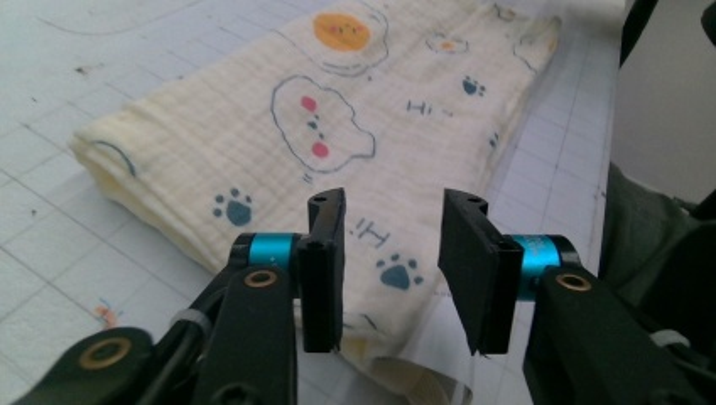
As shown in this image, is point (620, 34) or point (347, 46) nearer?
point (347, 46)

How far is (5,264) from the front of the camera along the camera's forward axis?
11.9 centimetres

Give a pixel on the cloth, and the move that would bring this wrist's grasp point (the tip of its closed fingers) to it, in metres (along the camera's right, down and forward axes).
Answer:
[338,127], offset (-0.020, -0.046, 0.076)

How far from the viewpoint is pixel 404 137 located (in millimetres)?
194

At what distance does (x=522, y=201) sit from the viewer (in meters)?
0.181

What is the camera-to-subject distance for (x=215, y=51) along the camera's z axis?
0.693ft

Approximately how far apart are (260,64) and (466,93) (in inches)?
4.97

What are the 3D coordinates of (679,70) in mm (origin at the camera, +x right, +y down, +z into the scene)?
(663, -274, 752)

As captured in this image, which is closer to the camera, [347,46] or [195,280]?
[195,280]

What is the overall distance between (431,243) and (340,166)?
5.5cm

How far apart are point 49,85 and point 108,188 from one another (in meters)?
0.079

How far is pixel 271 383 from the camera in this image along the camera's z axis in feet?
0.153

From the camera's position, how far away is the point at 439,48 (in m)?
0.260

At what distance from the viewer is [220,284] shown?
7.3cm

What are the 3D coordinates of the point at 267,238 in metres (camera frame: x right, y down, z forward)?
(-0.020, 0.008, 0.082)

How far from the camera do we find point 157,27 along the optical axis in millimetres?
216

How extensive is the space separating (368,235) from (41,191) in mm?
126
